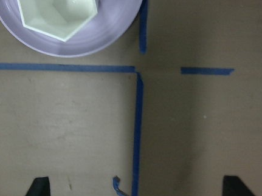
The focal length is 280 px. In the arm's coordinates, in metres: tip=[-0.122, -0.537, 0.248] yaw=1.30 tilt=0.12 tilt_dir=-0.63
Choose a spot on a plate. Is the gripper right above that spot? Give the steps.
Plate: pixel (117, 11)
Going straight down, the gripper lands at: (132, 80)
Offset right in the picture ≈ -0.020 m
Offset up in the picture ≈ 0.097 m
Picture right, in the arm's axes = (cos(yaw), sin(yaw)) = (cos(1.30), sin(1.30)) = (0.267, 0.964)
Picture up, in the arm's axes = (-sin(yaw), cos(yaw)) = (-0.964, 0.267)
Move = offset right × picture right + offset up × picture up = -0.020 × (0.267, 0.964) + 0.097 × (-0.964, 0.267) = (-0.099, 0.007) m
Target = tip + move = (-0.122, -0.537) + (-0.099, 0.007) = (-0.221, -0.530) m
Distance to move = √((-0.099)² + 0.007²) = 0.099 m
Lined up (within 0.02 m)? 0.099 ≥ 0.02, so no
